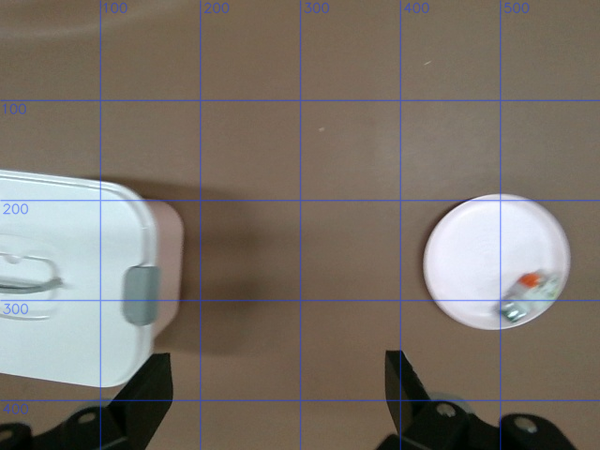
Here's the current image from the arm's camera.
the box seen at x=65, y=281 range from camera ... 16.0 in
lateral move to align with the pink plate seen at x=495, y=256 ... right: 11.1 in
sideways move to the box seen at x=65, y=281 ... left: 10.1 in
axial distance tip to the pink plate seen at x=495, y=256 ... 13.2 in
